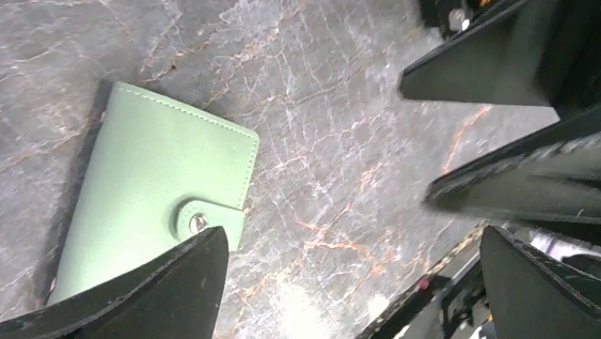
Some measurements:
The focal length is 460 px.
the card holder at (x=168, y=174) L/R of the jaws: left
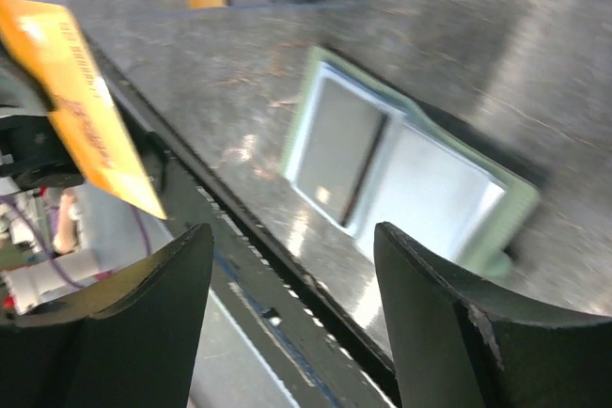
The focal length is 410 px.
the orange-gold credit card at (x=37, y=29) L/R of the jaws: left
